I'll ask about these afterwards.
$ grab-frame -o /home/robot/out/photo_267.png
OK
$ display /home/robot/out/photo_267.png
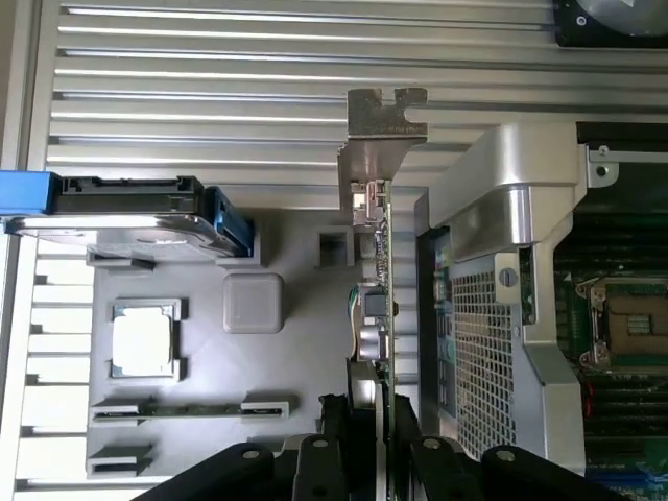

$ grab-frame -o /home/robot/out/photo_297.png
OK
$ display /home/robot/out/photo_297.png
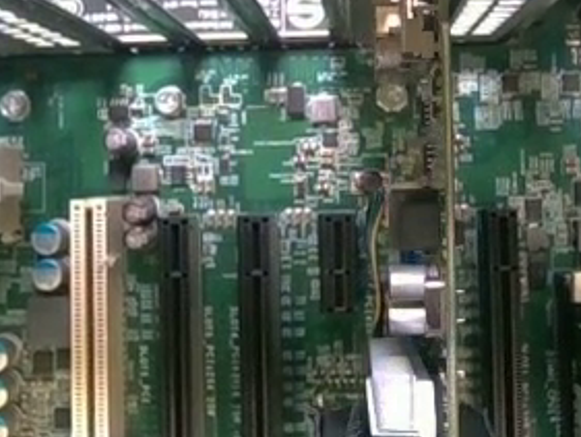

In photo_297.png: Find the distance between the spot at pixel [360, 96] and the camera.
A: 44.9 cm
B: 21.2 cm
B
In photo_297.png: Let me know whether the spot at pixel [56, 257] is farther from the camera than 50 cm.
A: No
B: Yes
A
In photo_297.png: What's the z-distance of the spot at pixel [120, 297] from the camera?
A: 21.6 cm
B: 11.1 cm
A
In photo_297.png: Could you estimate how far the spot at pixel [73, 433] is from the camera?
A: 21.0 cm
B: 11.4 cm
A
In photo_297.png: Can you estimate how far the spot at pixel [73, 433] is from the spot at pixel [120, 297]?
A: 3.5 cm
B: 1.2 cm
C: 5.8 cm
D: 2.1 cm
A
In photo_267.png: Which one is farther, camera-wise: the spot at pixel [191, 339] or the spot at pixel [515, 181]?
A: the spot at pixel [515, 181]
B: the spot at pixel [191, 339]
B
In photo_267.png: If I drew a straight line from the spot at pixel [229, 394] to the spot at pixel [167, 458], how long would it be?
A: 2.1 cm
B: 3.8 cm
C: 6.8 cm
C
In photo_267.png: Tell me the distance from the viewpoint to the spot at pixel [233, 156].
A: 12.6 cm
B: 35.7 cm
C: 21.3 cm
B
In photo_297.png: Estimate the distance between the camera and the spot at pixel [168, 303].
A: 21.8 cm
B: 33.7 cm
A
